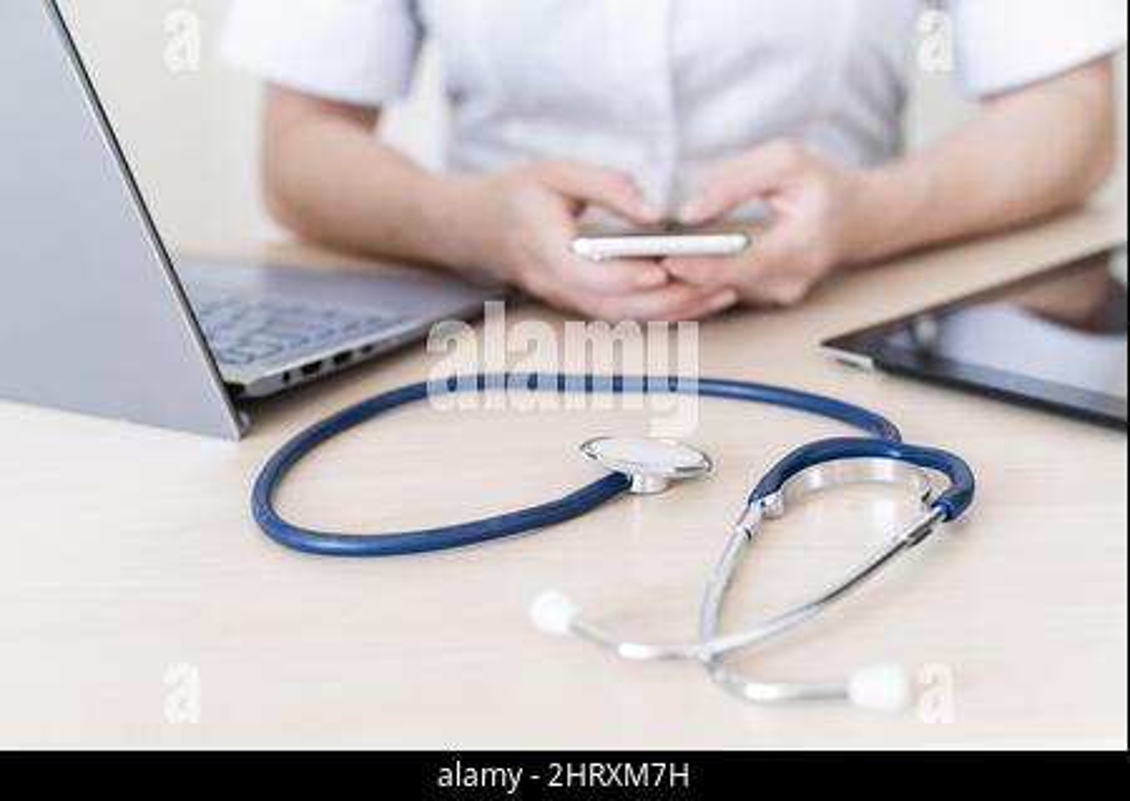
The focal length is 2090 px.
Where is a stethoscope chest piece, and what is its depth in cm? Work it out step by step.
Location: (649, 460)
Endpoints: (581, 450), (711, 468)
Size in pixels = √((711 − 581)² + (468 − 450)²) = 131 px
Actual size ≈ 4.9 cm
Distance = focal length × actual size / size in pixels = 2090 × 4.9 / 131 = 78.2 cm
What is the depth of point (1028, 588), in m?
0.679
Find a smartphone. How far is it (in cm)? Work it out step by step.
Location: (661, 242)
Endpoints: (571, 247), (752, 239)
Size in pixels = √((752 − 571)² + (247 − 239)²) = 181 px
Actual size ≈ 8.0 cm
Distance = focal length × actual size / size in pixels = 2090 × 8.0 / 181 = 92.4 cm
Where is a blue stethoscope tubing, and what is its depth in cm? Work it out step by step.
Location: (603, 485)
Endpoints: (257, 485), (960, 460)
Size in pixels = √((960 − 257)² + (485 − 460)²) = 703 px
Actual size ≈ 25.1 cm
Distance = focal length × actual size / size in pixels = 2090 × 25.1 / 703 = 74.6 cm
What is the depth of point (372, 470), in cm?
80.5
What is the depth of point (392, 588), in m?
0.706
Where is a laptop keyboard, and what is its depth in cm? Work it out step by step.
Location: (279, 327)
Endpoints: (202, 330), (403, 320)
Size in pixels = √((403 − 202)² + (330 − 320)²) = 201 px
Actual size ≈ 9.2 cm
Distance = focal length × actual size / size in pixels = 2090 × 9.2 / 201 = 95.7 cm
